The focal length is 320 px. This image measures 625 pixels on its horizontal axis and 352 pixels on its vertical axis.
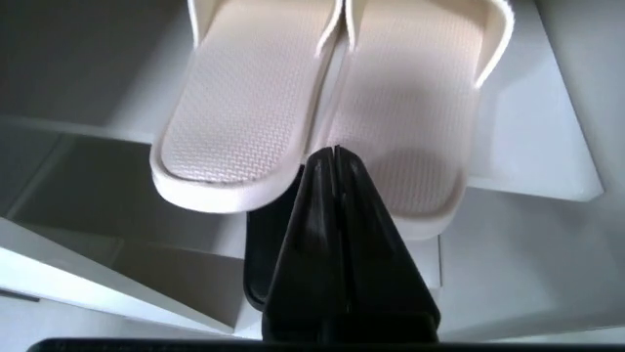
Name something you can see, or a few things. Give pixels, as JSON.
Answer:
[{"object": "white slippers", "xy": [253, 108]}]

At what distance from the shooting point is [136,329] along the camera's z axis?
0.65 metres
